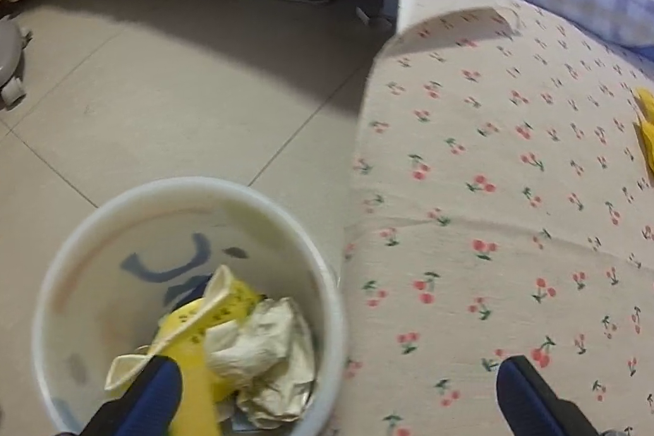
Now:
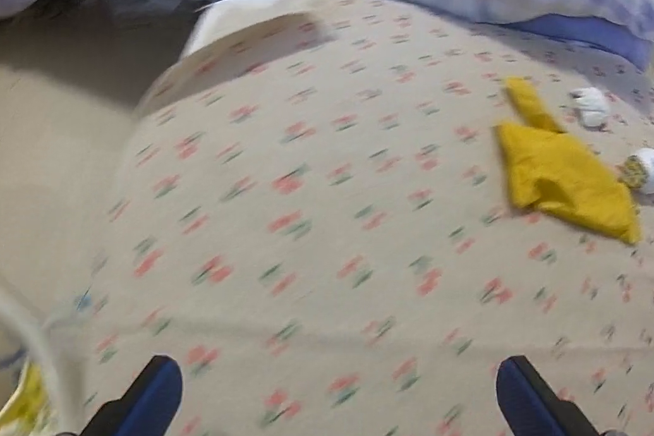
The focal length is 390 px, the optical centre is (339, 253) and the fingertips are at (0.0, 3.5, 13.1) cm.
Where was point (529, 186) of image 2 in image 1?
out of view
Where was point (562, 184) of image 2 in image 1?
out of view
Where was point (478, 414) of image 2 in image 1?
[646, 315]
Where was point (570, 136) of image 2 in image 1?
out of view
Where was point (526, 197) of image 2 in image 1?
out of view
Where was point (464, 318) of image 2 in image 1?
[635, 247]
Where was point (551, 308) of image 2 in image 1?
out of view
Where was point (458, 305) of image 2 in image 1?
[632, 237]
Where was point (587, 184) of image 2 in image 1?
out of view
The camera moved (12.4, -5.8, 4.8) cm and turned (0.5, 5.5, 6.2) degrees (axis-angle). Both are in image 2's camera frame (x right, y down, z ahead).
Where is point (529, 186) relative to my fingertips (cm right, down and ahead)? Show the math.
Same point in image 1: out of view, so can't triangulate
Estimated depth: about 21.5 cm
Right of the camera: about 11.6 cm
Down from the camera: about -4.1 cm
From the fingertips = (right, down, depth) - fingertips = (11.6, -4.1, 21.5) - (0.0, 3.5, 13.1) = (11.6, -7.6, 8.4) cm
If I closed now, would that point be between the fingertips? no
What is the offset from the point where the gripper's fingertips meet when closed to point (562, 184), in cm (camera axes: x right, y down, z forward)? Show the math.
Same point in image 1: out of view, so can't triangulate
Estimated depth: about 21.3 cm
Right of the camera: about 14.0 cm
Down from the camera: about -4.3 cm
From the fingertips = (right, down, depth) - fingertips = (14.0, -4.3, 21.3) - (0.0, 3.5, 13.1) = (14.0, -7.8, 8.2) cm
If I closed now, would that point be between the fingertips? no
